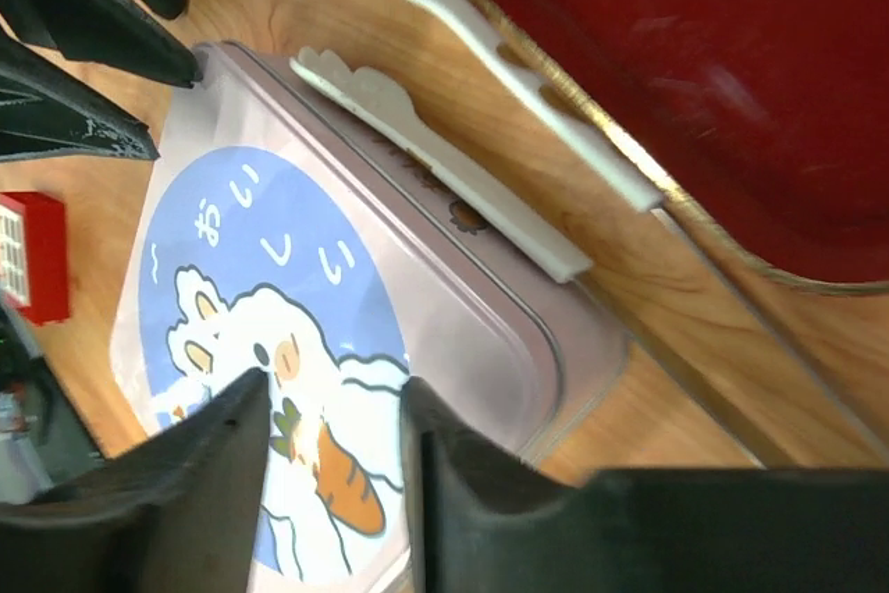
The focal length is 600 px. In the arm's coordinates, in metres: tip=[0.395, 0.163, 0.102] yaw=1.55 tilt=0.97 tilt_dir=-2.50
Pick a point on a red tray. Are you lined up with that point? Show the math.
Red tray: at (774, 81)
Where the gripper would land if it went straight down: (404, 361)
Error right in the image ≈ 0.073 m
Error up in the image ≈ 0.074 m
Image right, in the arm's axes = (cos(yaw), sin(yaw)) = (cos(1.55), sin(1.55)) = (0.021, 1.000)
Image up, in the arm's axes = (-sin(yaw), cos(yaw)) = (-1.000, 0.021)
Move = error right × image right + error up × image up = 0.073 × (0.021, 1.000) + 0.074 × (-1.000, 0.021) = (-0.072, 0.075) m
Target = tip + move = (0.395, 0.163) + (-0.072, 0.075) = (0.323, 0.238) m
Length of the move = √((-0.072)² + 0.075²) = 0.104 m
Lined up (within 0.02 m)? 0.104 ≥ 0.02, so no
